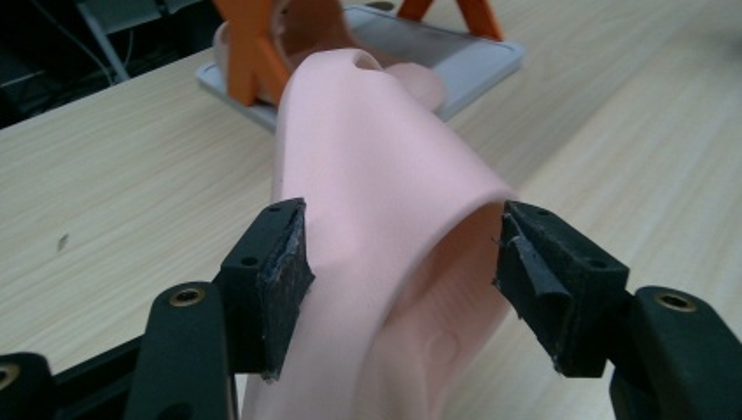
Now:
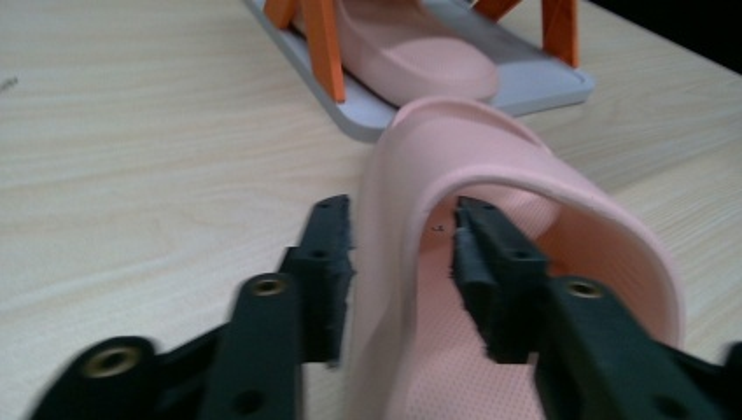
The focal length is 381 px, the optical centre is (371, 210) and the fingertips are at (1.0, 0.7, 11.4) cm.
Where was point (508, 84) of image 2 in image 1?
[451, 80]
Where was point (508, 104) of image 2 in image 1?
[458, 98]
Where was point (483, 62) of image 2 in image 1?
[425, 72]
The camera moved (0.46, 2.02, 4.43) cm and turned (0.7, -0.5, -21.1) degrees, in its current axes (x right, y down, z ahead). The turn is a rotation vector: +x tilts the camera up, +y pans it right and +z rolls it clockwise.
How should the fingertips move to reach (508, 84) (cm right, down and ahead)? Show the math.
Same point in image 1: (451, 80)
Lens distortion: small
With the camera's turn undone = (451, 80) rotated by (-0.7, 0.5, 21.1) degrees = (495, 123)
Shift in y = 123 - 84 = 39 px
Pixels from centre = 123 - 210 = -87 px
Depth = (focal length * move down - pixels from centre * move ahead) / shift = (381 * 2.02 - (-87) * 4.43) / 39 = (769.62 - (-385.41)) / 39 = 1155.03 / 39 = 29.6 cm
Right of the camera = (x - centre x) * depth / focal length = (508 - 371) * 29.6 / 381 = 10.6 cm
Down from the camera = (y - centre y) * depth / focal length = (84 - 210) * 29.6 / 381 = -9.8 cm
From the fingertips = (right, down, depth) - fingertips = (10.6, -9.8, 29.6) - (1.0, 0.7, 11.4) = (9.6, -10.5, 18.2) cm
Between the fingers? no
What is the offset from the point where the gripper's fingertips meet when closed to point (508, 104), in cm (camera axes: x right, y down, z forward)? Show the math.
Same point in image 1: (458, 98)
Lens distortion: small
With the camera's turn undone = (458, 98) rotated by (-0.7, 0.5, 21.1) degrees = (495, 142)
Shift in y = 142 - 104 = 38 px
Pixels from centre = 142 - 210 = -68 px
Depth = (focal length * move down - pixels from centre * move ahead) / shift = (381 * 2.02 - (-68) * 4.43) / 38 = (769.62 - (-301.24)) / 38 = 1070.86 / 38 = 28.2 cm
Right of the camera = (x - centre x) * depth / focal length = (508 - 371) * 28.2 / 381 = 10.1 cm
Down from the camera = (y - centre y) * depth / focal length = (104 - 210) * 28.2 / 381 = -7.8 cm
From the fingertips = (right, down, depth) - fingertips = (10.1, -7.8, 28.2) - (1.0, 0.7, 11.4) = (9.1, -8.5, 16.8) cm
Between the fingers? no
